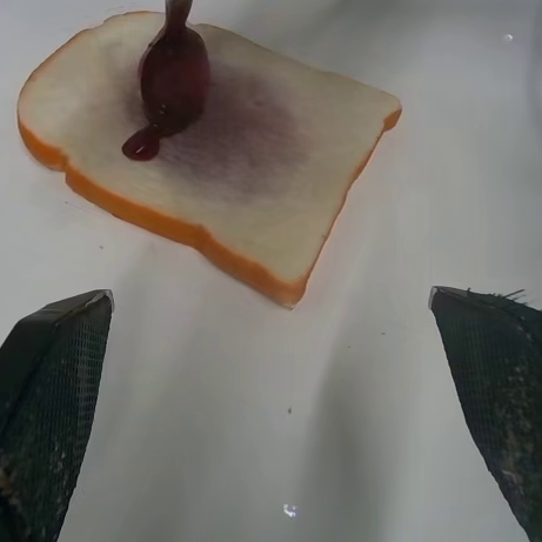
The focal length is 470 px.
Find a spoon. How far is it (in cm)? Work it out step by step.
Pixel: (174, 66)
Edge pixels: (140, 64), (209, 78)
Span in pixels = √((209 - 140)² + (78 - 64)²) = 70 px
Physical span ≈ 2.6 cm
Depth = focal length × physical span / span in pixels = 470 × 2.6 / 70 = 17.5 cm
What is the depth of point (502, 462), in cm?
7.8
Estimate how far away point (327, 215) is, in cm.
16.1
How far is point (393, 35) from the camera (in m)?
0.23
